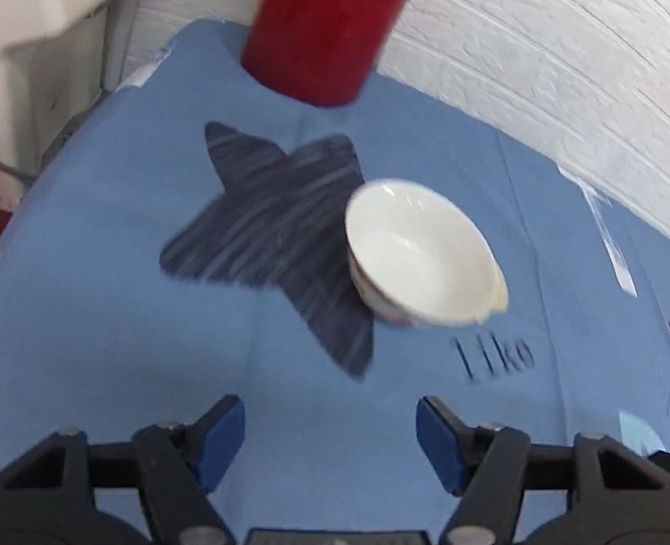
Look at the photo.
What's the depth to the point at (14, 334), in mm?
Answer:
Around 213 millimetres.
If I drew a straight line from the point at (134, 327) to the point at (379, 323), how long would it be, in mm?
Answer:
163 millimetres
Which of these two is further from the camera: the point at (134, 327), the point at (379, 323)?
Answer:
The point at (379, 323) is deeper.
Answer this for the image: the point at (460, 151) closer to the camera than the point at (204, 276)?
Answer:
nope
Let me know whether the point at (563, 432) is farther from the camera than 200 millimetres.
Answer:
yep
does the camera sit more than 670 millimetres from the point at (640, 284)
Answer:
nope
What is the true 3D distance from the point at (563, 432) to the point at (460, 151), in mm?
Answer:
That's roughly 323 millimetres.
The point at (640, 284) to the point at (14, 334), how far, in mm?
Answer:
That's roughly 674 millimetres.
